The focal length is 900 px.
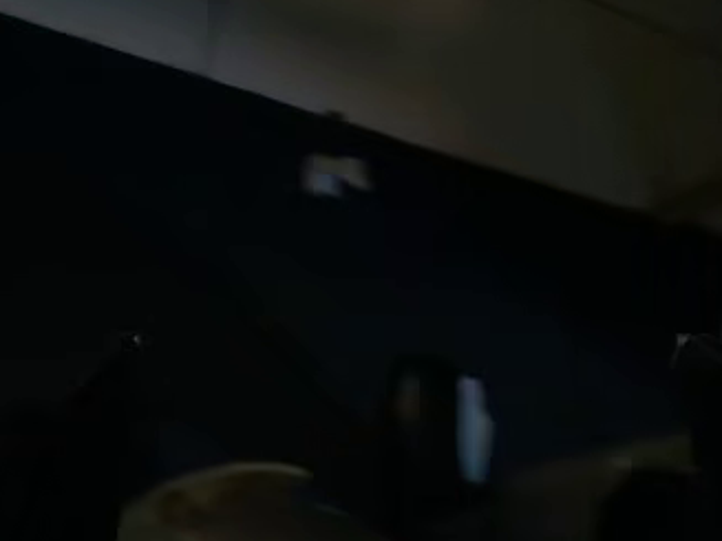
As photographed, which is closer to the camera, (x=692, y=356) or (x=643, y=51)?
(x=692, y=356)

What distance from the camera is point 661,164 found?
0.835 meters

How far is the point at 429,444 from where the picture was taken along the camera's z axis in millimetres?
692

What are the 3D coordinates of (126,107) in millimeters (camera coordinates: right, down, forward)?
(-155, -109, 599)

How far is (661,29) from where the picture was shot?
839mm

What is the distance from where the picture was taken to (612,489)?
0.466 metres

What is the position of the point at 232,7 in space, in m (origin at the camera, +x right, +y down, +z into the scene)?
(-0.091, -0.188, 0.641)

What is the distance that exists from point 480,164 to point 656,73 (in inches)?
8.82

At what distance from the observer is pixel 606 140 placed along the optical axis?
807 millimetres

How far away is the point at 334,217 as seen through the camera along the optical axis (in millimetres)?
666

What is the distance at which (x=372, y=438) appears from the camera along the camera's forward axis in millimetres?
674

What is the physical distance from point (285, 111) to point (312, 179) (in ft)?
0.174

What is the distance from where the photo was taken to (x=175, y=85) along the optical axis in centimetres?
61.6

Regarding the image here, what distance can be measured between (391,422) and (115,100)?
1.008ft

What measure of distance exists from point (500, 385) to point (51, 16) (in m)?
0.434

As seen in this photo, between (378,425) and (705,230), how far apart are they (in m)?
0.392

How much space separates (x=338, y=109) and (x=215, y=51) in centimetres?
10.1

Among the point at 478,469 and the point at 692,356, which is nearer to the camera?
the point at 692,356

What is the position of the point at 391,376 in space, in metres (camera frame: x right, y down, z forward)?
(0.024, 0.080, 0.683)

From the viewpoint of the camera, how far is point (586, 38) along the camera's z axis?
0.802m
